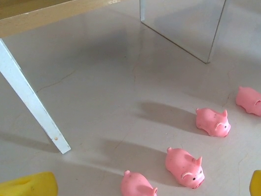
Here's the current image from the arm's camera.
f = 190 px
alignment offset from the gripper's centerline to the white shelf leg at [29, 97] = left: 108 mm, up: 9 mm
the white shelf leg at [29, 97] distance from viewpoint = 168 mm
